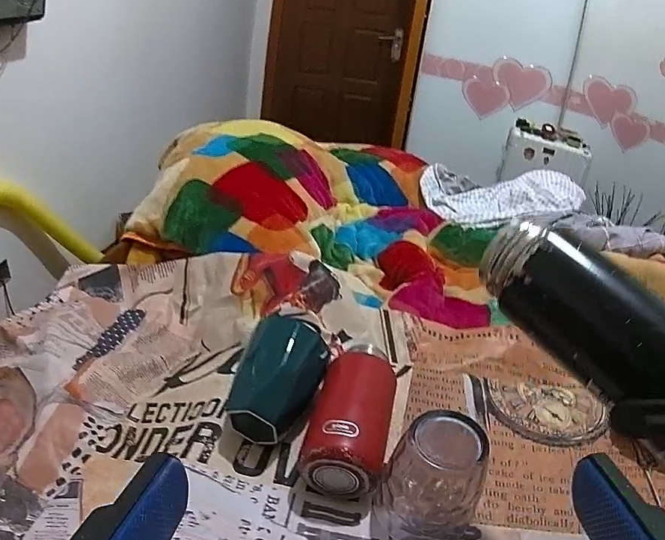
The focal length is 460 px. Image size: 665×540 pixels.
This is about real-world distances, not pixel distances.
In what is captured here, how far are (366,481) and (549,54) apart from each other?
2145 mm

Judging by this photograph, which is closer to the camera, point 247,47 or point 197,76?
point 197,76

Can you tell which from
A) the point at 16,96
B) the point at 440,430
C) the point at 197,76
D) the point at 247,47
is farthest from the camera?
the point at 247,47

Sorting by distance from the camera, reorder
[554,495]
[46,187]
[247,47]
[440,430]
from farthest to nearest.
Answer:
[247,47], [46,187], [554,495], [440,430]

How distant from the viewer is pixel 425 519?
10.16 inches

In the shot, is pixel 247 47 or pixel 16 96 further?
pixel 247 47

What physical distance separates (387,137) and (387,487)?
265.4 cm

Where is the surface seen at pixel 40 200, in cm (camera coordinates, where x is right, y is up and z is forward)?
(-91.8, 24.4, 122.3)

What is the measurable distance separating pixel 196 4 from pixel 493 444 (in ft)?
7.27

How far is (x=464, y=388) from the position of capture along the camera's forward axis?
41.2cm

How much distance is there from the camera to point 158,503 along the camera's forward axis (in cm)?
9.1

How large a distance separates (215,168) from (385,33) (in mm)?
2102

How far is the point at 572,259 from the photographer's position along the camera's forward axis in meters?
0.20

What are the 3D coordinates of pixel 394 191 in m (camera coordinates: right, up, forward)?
(0.143, 0.187, 1.070)

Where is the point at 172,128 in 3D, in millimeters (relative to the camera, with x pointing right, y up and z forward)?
(-751, 670, 1995)

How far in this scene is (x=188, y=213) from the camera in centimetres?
78.2

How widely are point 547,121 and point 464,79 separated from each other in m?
0.44

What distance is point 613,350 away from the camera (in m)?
0.18

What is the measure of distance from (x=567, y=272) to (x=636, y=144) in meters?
2.23

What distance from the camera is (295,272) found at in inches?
24.45

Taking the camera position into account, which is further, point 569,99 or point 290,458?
point 569,99

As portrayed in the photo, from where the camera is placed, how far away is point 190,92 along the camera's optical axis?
206.6 cm

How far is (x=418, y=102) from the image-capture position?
2069mm
